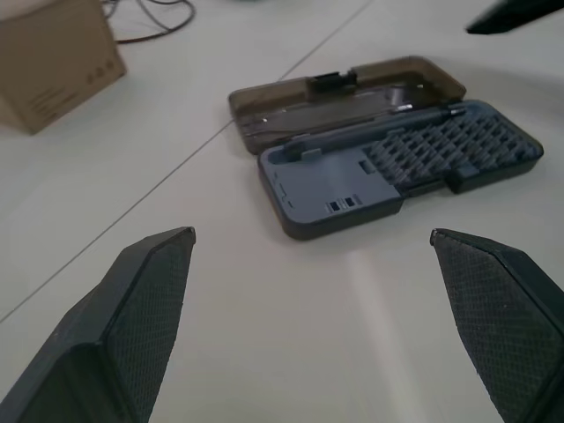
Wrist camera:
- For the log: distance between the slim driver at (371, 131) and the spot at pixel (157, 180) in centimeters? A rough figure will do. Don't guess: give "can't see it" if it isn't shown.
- 16 centimetres
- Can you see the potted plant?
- no
